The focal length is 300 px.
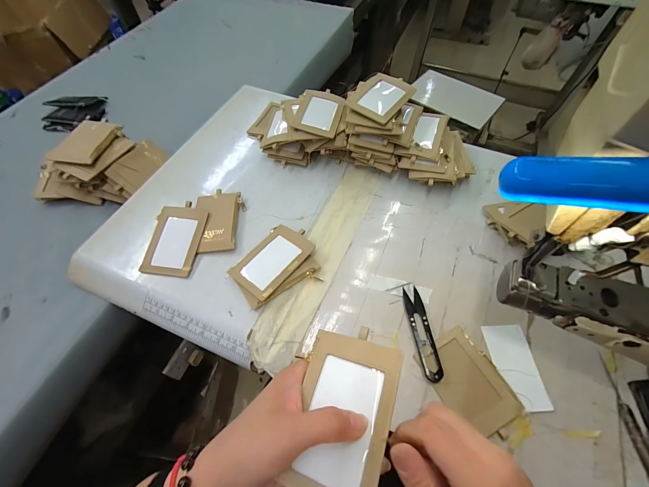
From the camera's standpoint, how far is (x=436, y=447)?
190 millimetres

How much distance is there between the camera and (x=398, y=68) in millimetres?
1726

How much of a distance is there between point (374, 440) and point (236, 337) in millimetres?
240

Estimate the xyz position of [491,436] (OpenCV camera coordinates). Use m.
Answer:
(0.185, 0.215, 0.329)

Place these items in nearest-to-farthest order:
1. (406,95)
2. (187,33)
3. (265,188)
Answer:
(406,95)
(265,188)
(187,33)

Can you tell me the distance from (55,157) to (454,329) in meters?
0.693

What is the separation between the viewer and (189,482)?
19.4cm

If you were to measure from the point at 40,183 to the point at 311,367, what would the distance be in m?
0.638

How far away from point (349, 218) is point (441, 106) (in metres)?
1.152

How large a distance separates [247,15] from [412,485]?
47.86 inches

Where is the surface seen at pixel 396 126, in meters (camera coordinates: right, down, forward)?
(0.112, -0.183, 0.466)

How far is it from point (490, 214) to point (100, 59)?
1038mm

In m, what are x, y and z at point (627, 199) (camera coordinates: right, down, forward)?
(0.125, -0.018, 0.123)

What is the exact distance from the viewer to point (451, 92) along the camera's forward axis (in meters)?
1.301

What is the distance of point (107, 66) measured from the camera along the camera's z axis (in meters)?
0.788

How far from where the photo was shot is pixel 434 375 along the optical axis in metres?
0.355

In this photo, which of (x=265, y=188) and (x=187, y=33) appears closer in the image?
(x=265, y=188)

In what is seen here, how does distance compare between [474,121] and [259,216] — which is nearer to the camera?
[259,216]

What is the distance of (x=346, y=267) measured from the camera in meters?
0.440

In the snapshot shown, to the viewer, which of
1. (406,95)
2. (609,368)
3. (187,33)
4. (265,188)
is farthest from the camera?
(187,33)

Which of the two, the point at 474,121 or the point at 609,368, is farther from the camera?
the point at 474,121

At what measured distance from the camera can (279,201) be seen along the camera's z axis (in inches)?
19.96

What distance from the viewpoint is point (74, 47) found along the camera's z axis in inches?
46.81
